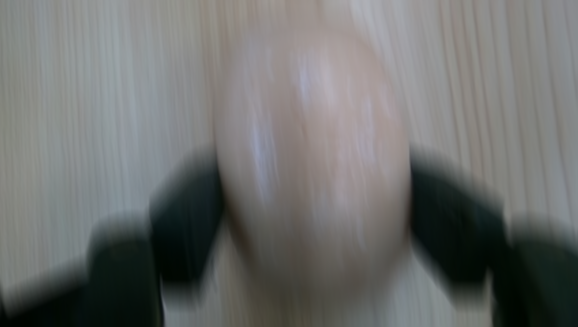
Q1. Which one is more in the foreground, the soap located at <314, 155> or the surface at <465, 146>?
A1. That's the soap located at <314, 155>.

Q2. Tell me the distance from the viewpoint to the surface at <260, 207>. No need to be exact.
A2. 7 centimeters.

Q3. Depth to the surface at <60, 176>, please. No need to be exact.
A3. Estimated at 11 centimeters.

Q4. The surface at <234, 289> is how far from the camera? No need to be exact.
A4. Estimated at 10 centimeters.

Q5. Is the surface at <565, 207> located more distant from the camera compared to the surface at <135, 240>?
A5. yes

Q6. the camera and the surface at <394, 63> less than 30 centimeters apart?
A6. yes

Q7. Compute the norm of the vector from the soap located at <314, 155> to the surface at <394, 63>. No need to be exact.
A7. My estimate is 6 centimeters.

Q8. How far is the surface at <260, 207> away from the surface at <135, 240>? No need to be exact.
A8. That's roughly 3 centimeters.

